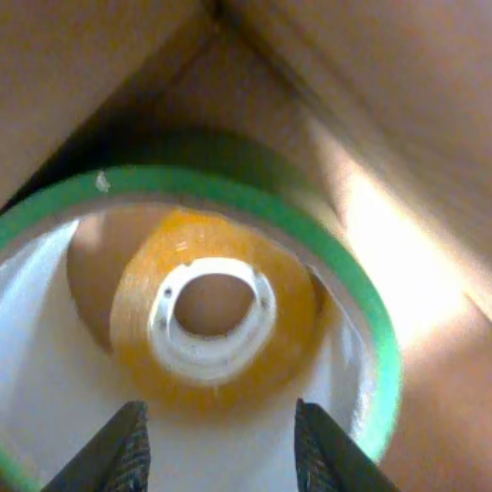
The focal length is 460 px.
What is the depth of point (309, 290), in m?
0.132
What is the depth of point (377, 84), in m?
0.114
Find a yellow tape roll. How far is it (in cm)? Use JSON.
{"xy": [191, 236], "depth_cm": 13.0}
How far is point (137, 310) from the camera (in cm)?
13.9
